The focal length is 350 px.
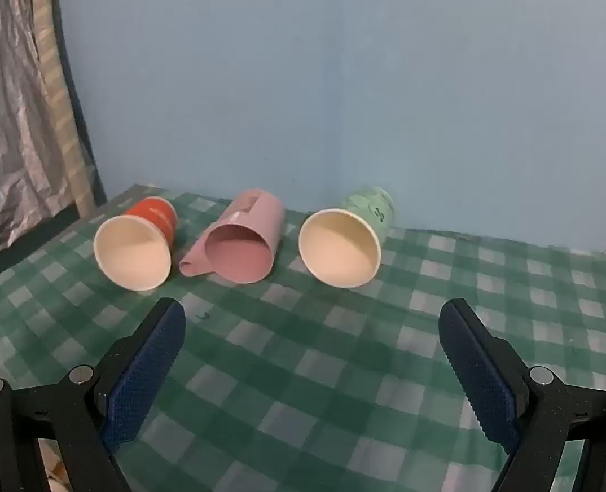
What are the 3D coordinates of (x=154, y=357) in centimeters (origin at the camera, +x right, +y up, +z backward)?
(-4.0, -3.1, -8.6)

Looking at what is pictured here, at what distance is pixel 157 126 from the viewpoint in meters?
0.52

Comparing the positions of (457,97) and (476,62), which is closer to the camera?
(476,62)

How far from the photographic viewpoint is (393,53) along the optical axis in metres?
0.35

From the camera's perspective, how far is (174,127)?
51.3 cm

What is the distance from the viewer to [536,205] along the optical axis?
388 mm

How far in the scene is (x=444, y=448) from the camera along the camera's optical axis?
21.2 centimetres

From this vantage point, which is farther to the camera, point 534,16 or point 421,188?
point 421,188

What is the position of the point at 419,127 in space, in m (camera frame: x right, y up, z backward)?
(0.142, 0.142, -0.391)

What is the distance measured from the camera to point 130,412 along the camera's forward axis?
69 millimetres

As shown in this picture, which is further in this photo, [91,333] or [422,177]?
[422,177]

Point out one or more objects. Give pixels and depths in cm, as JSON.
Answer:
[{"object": "checked cloth", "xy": [328, 381], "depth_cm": 27.3}, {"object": "red paper cup", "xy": [136, 242], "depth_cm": 37.5}]

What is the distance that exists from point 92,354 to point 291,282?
0.22 meters

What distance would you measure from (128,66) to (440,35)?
485 millimetres

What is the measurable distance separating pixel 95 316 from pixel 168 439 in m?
0.17

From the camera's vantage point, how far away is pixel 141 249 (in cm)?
38.1

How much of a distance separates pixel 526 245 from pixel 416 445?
0.34 m

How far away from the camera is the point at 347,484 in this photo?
19.6 centimetres
